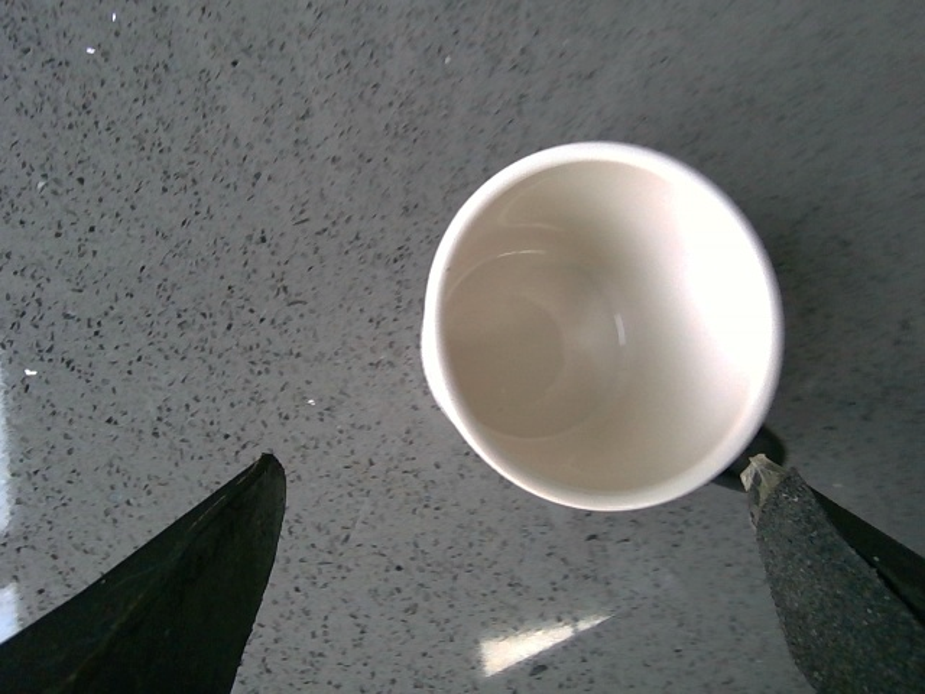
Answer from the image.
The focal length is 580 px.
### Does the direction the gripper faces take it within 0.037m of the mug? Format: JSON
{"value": false}

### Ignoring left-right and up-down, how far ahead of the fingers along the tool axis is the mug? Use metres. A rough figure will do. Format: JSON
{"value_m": 0.13}

